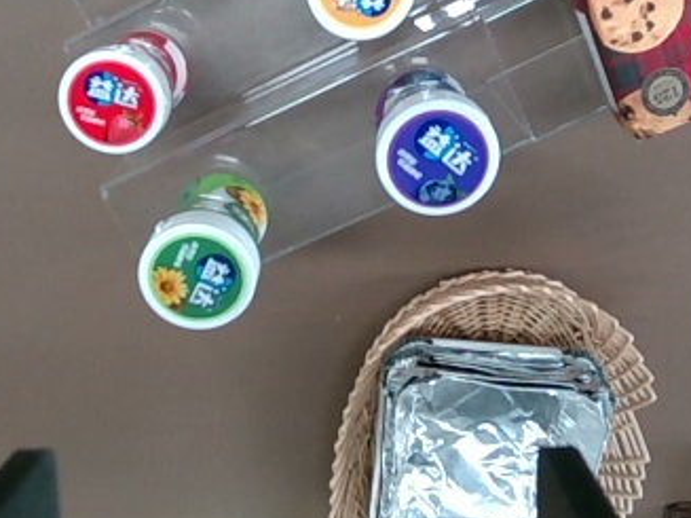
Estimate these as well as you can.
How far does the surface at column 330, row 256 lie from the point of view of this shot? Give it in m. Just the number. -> 0.616
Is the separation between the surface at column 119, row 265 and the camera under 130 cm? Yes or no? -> yes
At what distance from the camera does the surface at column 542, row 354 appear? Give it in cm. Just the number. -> 59.6
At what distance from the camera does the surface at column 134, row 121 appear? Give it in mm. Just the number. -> 411
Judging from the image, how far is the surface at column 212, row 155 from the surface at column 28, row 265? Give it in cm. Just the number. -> 17.6
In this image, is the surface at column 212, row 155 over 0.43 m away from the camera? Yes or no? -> yes
